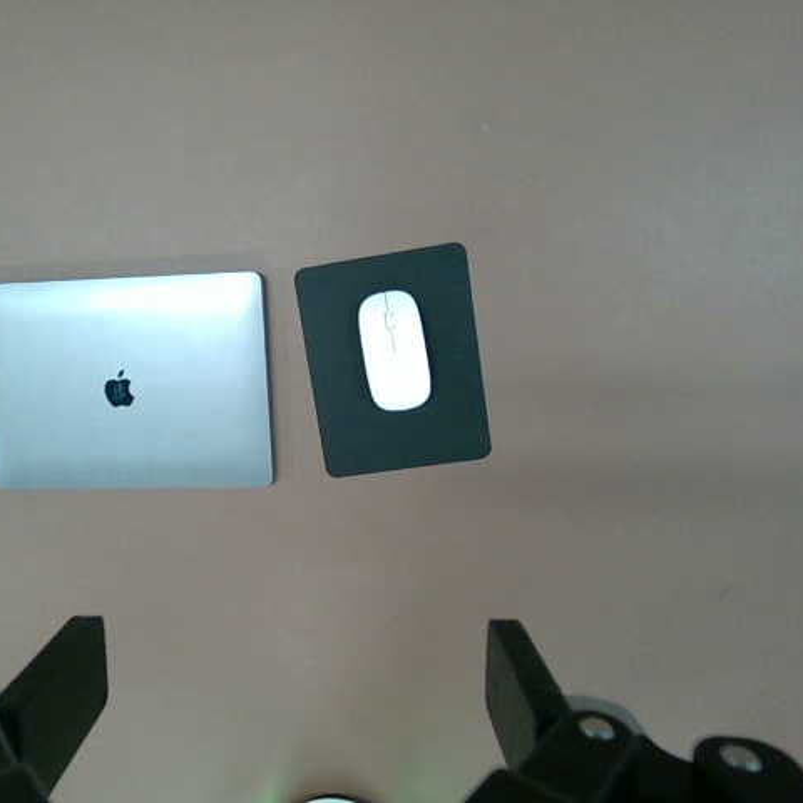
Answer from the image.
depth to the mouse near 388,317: 60.5cm.
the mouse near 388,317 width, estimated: 6.0cm.
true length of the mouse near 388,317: 11.3cm.
